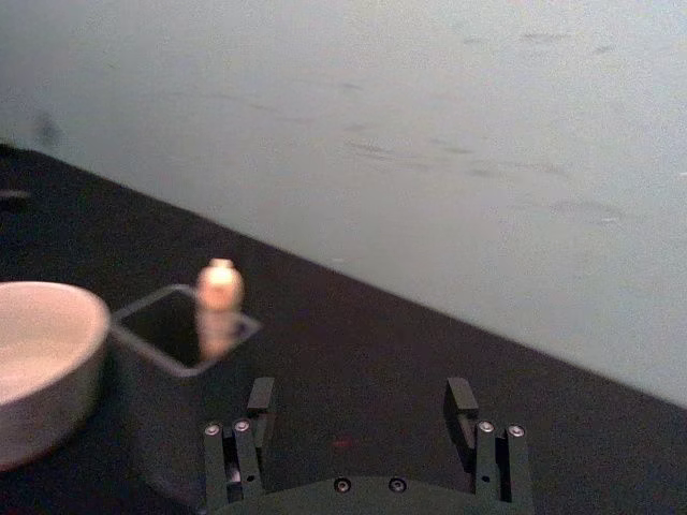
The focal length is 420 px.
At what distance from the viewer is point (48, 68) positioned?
0.692 m

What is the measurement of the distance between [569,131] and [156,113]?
0.533 m

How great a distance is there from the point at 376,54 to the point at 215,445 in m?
0.399

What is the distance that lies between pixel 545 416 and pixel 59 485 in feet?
1.200

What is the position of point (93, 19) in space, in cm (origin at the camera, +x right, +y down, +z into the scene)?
(-35.3, -34.1, 59.8)

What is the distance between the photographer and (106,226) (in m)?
0.567

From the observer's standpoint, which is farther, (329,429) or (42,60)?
(42,60)

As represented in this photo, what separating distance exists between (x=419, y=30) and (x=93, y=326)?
37.5cm

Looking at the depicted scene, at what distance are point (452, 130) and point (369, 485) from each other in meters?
0.373

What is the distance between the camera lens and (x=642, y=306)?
38.3 cm

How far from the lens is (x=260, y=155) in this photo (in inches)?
21.28

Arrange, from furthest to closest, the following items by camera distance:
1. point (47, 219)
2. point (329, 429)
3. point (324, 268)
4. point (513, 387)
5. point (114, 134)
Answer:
point (114, 134) > point (47, 219) > point (324, 268) > point (513, 387) > point (329, 429)

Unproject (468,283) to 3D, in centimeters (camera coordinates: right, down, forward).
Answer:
(13.9, 2.8, 46.2)

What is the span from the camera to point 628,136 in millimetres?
341

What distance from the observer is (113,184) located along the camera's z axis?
2.287 feet

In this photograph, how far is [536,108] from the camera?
0.367 metres

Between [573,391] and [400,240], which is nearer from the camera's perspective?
[573,391]

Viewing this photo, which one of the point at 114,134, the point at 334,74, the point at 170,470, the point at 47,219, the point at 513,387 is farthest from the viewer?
the point at 114,134

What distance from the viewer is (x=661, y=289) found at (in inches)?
14.55

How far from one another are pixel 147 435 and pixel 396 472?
0.174 metres

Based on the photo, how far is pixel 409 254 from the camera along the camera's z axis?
48.6cm

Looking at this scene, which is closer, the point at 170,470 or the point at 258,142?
the point at 170,470

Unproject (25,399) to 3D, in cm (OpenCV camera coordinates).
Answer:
(-17.9, 8.1, 23.7)
